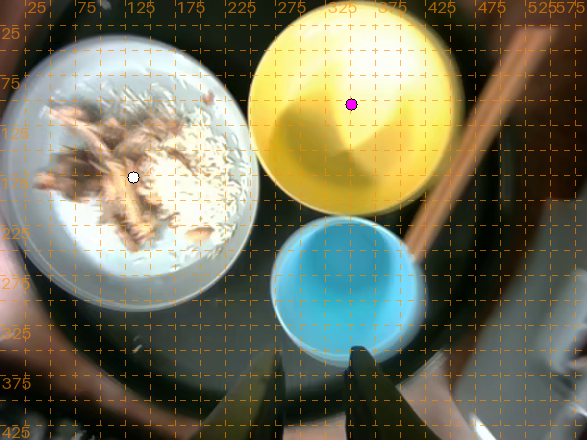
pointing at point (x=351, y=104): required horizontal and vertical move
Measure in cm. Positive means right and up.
[2.6, 2.9]
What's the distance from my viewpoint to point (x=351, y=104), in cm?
27.4
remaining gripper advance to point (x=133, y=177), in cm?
19.0
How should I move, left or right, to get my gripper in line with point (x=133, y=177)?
left
